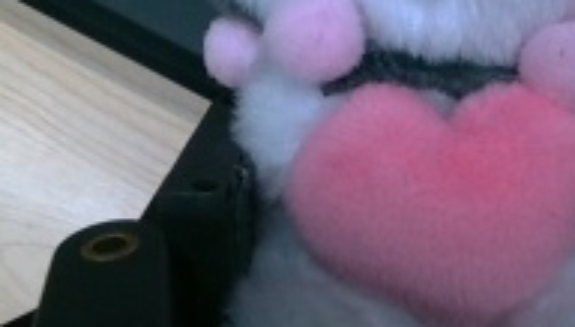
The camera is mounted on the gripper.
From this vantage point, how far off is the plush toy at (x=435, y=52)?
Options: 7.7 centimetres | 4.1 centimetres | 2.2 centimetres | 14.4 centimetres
7.7 centimetres
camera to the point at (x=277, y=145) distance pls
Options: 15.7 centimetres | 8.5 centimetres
8.5 centimetres
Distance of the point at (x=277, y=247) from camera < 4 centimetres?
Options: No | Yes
No
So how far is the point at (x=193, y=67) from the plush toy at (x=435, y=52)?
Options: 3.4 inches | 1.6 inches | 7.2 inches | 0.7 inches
7.2 inches
